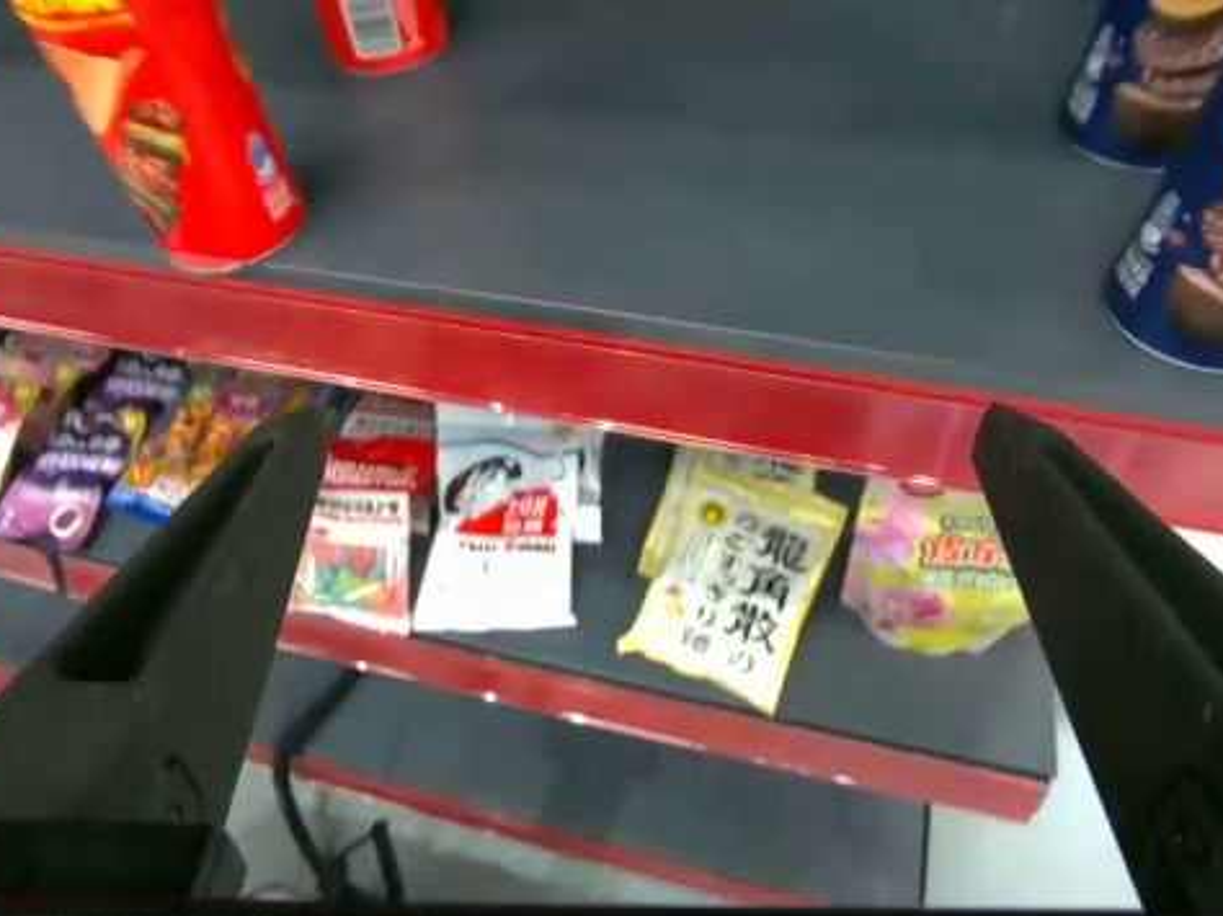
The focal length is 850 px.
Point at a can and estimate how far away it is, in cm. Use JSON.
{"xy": [138, 52], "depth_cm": 28.2}
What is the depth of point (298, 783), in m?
1.127
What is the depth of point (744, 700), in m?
0.673
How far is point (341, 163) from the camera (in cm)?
40.8
